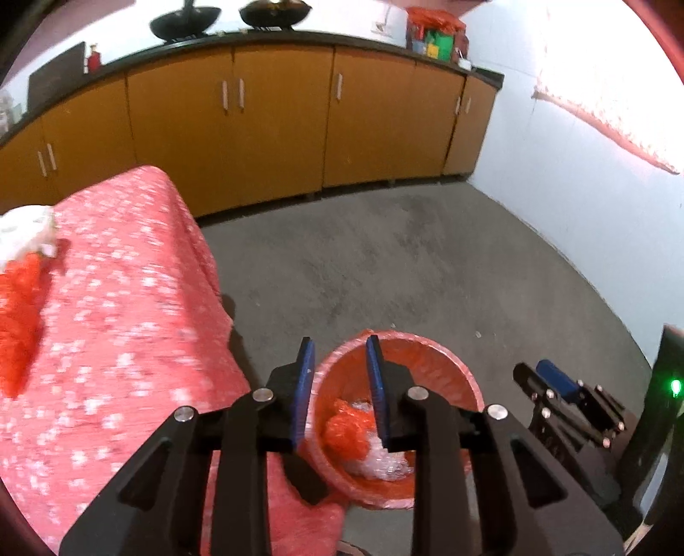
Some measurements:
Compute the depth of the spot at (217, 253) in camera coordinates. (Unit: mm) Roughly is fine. 899
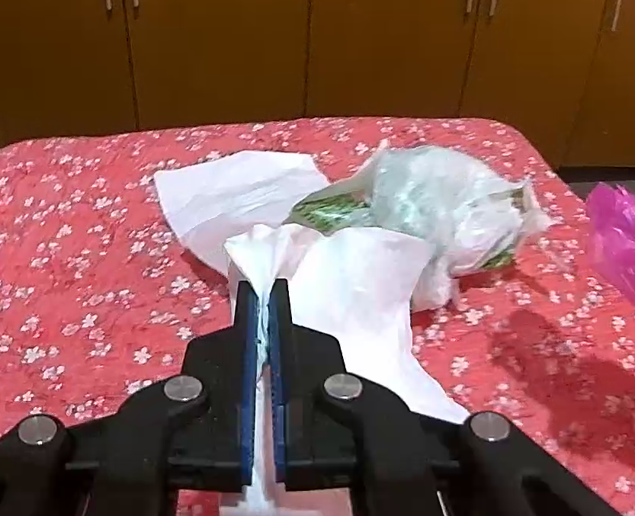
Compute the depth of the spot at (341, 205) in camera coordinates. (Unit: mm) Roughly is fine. 251
